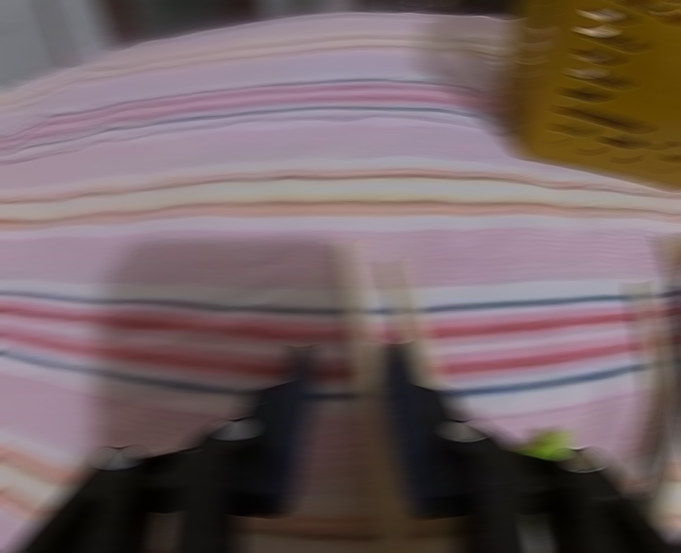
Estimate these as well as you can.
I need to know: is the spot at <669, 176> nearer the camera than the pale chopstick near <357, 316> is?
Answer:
no
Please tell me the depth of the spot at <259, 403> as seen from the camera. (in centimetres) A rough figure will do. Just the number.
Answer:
9
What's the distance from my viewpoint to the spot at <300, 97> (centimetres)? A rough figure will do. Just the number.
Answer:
20
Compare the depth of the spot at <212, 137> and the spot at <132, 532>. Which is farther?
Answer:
spot at <212, 137>
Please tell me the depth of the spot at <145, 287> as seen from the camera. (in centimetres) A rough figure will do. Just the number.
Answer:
14
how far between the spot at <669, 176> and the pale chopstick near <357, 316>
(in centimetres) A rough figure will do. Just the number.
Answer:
19
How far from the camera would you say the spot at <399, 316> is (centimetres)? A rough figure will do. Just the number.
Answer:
13
